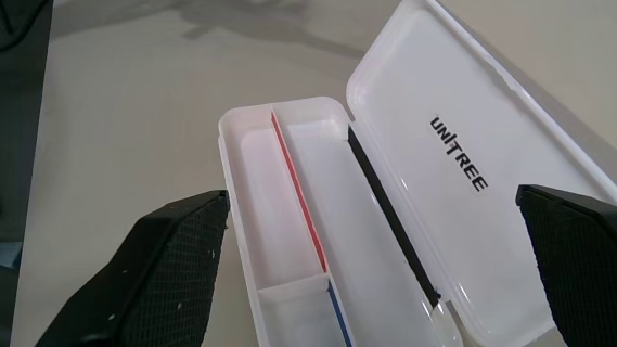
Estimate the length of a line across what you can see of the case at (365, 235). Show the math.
True span ≈ 15.2 cm
Edges: (251, 308), (550, 118)
Span in the image = √((550 - 251)² + (308 - 118)²) = 354 px
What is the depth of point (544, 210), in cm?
9.1
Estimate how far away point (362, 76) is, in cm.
27.7
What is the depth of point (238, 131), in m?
0.284
